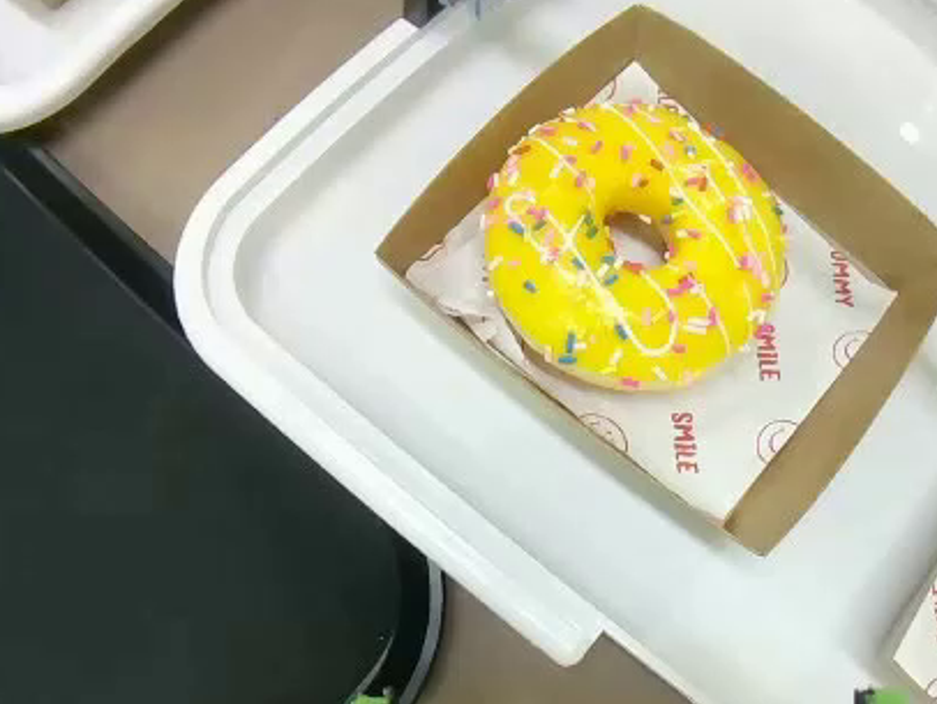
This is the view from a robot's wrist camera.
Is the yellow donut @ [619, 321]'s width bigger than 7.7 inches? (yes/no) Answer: no
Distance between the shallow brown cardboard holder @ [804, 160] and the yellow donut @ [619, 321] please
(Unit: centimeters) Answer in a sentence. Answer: The distance of the shallow brown cardboard holder @ [804, 160] from the yellow donut @ [619, 321] is about 9.5 centimeters.
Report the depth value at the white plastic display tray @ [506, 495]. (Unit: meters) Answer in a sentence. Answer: From the lens, the white plastic display tray @ [506, 495] is about 0.249 meters away.
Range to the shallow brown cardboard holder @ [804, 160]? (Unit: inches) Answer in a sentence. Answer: The shallow brown cardboard holder @ [804, 160] sits 10.4 inches from the camera.
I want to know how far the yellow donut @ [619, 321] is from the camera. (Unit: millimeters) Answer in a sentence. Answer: From where the picture was taken, the yellow donut @ [619, 321] is about 231 millimeters away.
